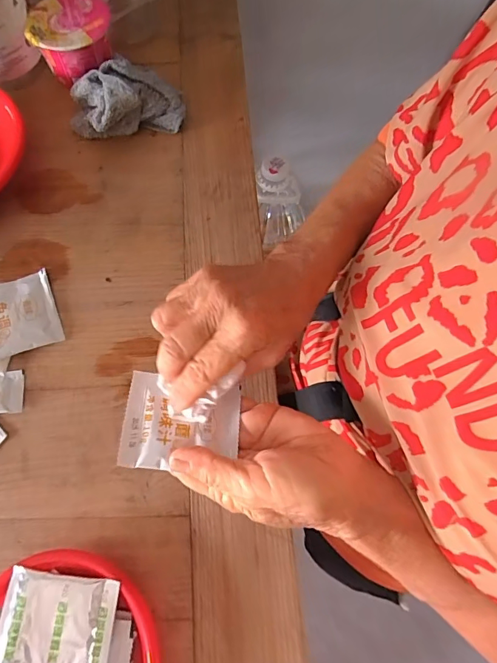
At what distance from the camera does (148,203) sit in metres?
0.438

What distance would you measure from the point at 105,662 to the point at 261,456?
0.644 ft

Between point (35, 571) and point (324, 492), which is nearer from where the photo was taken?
point (324, 492)

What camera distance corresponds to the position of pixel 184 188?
1.454 feet

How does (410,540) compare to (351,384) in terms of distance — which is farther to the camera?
(351,384)

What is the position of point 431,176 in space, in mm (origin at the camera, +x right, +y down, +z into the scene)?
(114, -103, 280)

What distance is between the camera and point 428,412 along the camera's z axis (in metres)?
0.269

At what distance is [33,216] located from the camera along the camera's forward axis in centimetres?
41.3

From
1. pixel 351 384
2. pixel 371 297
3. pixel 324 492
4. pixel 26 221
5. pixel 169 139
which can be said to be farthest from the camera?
pixel 169 139

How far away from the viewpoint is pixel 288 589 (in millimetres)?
366

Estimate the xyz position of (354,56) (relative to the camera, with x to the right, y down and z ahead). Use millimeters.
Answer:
(204, -551, 807)

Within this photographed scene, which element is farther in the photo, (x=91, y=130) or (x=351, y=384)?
(x=91, y=130)

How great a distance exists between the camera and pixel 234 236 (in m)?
0.439

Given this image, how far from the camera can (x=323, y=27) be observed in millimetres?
752

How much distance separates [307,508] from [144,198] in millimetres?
340

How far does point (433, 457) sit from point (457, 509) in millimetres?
26

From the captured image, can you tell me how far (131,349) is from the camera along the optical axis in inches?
15.50

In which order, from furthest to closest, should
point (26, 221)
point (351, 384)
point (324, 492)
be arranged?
point (26, 221) → point (351, 384) → point (324, 492)

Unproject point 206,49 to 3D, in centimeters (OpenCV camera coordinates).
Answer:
(-5.6, -36.7, 49.7)

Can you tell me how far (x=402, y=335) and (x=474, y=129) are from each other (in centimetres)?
12.6

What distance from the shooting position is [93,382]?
0.379 m

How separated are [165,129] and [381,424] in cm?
38.1

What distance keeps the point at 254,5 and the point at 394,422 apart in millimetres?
775
